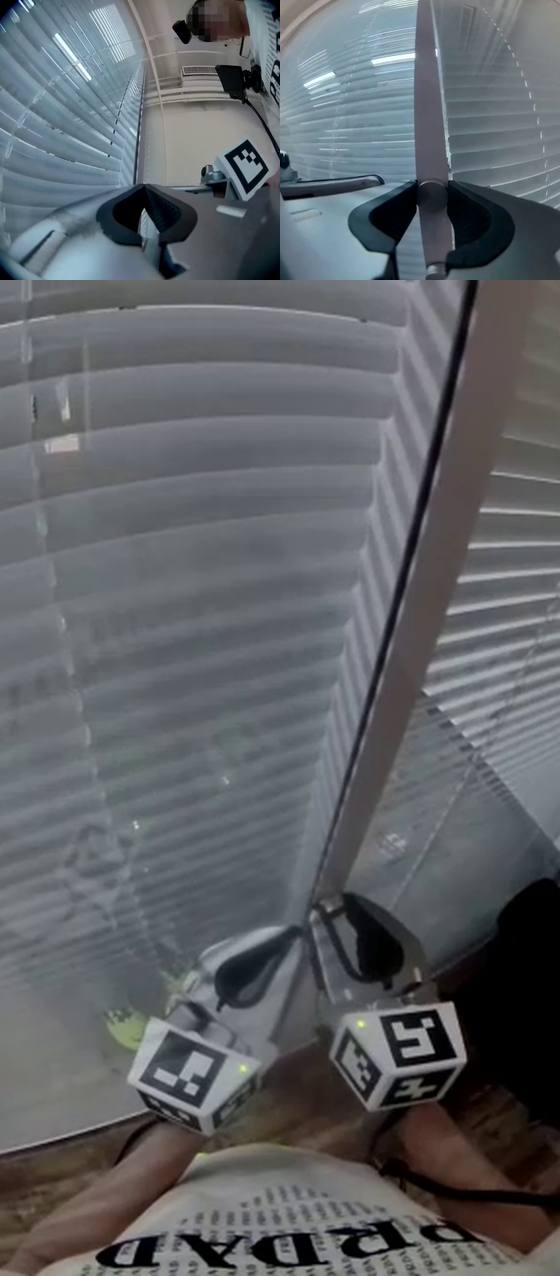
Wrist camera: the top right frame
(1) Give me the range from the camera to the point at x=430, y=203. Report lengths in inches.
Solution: I'd say 4.0 inches.
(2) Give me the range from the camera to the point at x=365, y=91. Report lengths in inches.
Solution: It's roughly 8.1 inches from the lens.
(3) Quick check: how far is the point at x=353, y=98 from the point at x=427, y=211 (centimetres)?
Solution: ~23.4 centimetres
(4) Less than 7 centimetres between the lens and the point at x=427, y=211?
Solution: No
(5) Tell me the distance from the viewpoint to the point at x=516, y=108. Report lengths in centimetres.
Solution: It's about 15.2 centimetres away.
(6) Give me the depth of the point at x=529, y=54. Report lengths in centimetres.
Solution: Around 15.7 centimetres.
